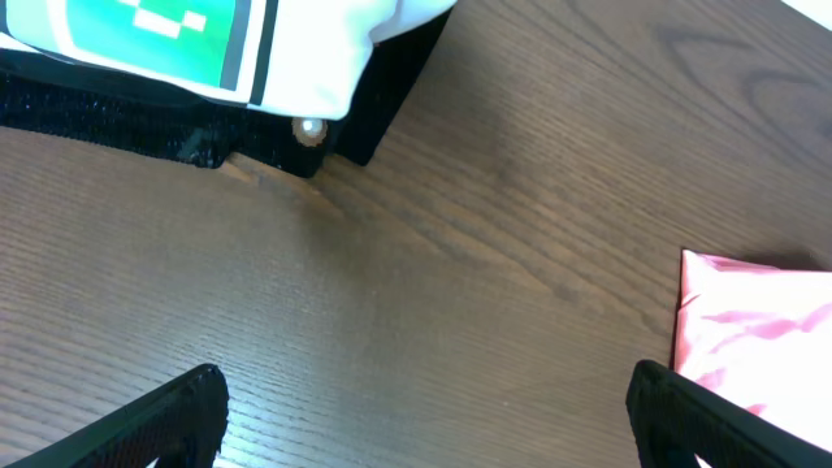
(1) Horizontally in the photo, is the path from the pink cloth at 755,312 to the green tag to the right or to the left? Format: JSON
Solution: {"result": "left"}
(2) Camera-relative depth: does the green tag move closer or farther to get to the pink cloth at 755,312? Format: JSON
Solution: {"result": "farther"}
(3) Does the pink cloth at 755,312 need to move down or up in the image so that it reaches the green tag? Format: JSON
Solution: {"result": "up"}
